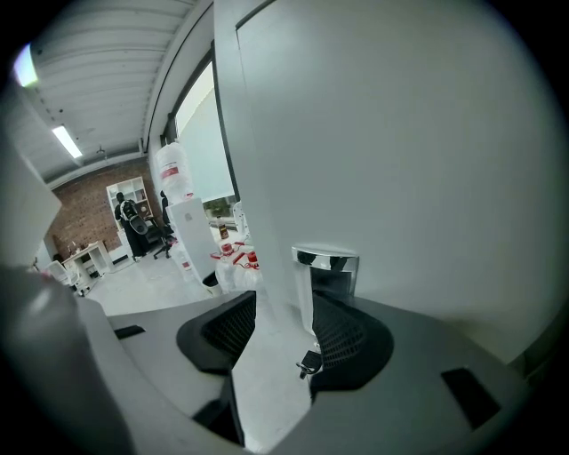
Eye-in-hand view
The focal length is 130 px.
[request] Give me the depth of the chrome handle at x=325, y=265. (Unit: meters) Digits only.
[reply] 0.079
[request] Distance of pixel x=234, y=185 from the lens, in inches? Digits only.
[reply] 46.8
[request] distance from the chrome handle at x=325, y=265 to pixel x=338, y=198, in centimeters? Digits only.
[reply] 4.1
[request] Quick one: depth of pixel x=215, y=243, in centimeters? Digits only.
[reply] 119.8
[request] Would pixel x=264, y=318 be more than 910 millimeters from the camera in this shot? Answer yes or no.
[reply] No
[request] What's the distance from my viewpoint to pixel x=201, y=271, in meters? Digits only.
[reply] 1.047
